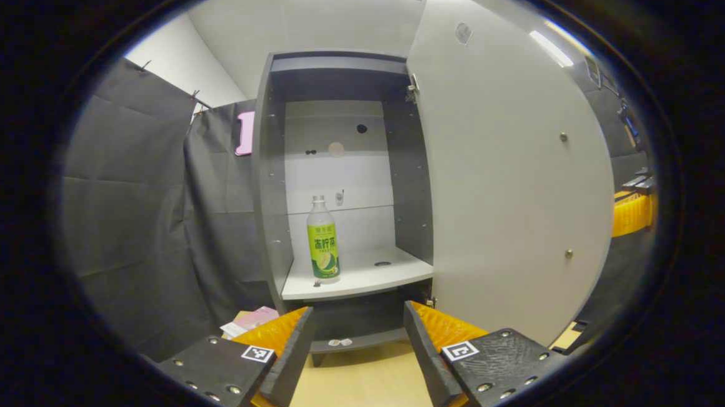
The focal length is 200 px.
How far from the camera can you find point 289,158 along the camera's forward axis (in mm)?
661

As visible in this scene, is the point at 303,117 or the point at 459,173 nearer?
the point at 459,173

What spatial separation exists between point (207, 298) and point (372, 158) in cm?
127.7

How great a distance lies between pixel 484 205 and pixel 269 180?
0.45 metres

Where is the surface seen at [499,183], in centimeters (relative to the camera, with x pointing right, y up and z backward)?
(22.5, 3.6, -27.3)

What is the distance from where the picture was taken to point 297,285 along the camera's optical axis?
435 millimetres

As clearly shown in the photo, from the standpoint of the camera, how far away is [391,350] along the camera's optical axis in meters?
0.52

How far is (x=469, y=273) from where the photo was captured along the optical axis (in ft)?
1.12

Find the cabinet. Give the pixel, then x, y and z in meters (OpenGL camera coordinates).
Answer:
(267, 181), at (-0.209, 0.056, -0.401)

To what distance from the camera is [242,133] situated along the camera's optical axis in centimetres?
99.3

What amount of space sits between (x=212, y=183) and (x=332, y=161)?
0.77m

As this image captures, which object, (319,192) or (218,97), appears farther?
(218,97)

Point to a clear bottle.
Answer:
[322,240]

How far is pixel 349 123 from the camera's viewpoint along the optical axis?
2.350 ft

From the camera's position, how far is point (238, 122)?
38.83 inches

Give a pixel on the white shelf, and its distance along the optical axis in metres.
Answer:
[367, 274], 0.492 metres

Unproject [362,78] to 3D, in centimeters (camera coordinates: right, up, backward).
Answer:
(0.4, 43.9, -50.4)

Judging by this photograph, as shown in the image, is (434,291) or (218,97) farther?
(218,97)

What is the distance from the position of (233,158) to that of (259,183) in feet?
2.85

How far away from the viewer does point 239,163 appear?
96.9 cm

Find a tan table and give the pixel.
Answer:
(360, 381)
